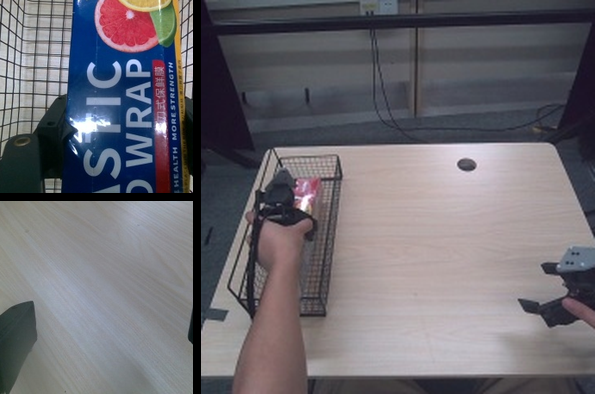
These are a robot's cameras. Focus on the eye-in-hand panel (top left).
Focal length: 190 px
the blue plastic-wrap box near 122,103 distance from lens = 7 cm.
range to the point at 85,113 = 7 cm.
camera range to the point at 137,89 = 7 cm.
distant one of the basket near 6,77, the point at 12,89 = The point at 12,89.
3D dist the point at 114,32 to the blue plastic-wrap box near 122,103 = 3 cm.
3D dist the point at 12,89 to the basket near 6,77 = 3 cm.
